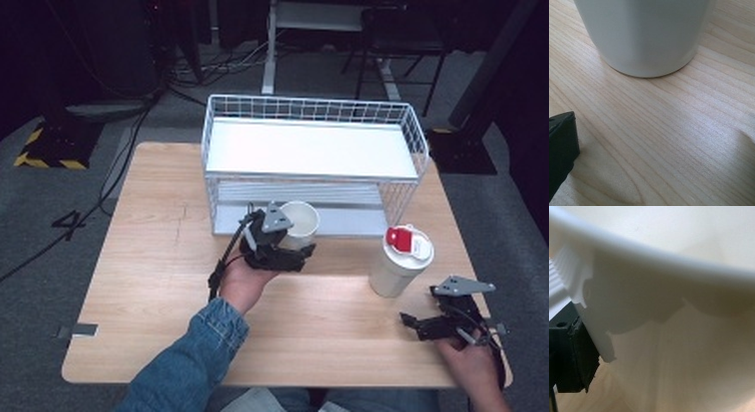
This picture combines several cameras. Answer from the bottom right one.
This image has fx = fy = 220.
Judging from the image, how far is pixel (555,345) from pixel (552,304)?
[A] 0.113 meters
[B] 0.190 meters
B
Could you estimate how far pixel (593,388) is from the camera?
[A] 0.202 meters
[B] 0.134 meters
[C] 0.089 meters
A
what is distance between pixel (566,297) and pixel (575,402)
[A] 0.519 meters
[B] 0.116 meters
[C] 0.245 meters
B
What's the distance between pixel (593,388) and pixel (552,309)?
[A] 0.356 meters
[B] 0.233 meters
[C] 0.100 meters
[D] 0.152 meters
C
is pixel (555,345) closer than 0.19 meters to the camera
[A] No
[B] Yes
B
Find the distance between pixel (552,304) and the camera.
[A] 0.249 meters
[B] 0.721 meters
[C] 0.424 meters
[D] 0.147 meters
A
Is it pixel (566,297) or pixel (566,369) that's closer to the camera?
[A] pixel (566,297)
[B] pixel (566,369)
B
